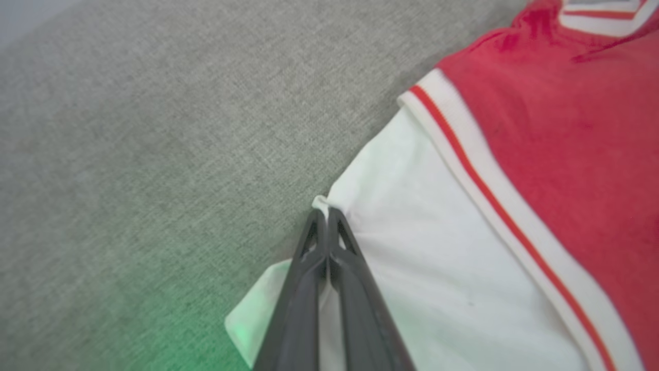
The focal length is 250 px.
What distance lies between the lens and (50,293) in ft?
0.285
